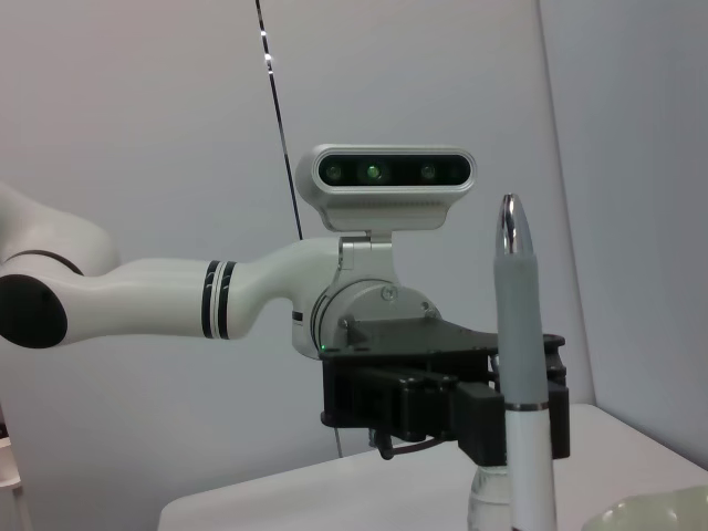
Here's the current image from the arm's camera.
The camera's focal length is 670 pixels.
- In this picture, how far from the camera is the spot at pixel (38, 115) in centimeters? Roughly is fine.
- Roughly 83 centimeters.
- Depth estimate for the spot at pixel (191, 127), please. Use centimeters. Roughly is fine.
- Roughly 86 centimeters.
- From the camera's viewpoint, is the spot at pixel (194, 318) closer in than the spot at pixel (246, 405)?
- Yes.
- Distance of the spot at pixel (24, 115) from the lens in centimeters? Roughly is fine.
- Roughly 82 centimeters.
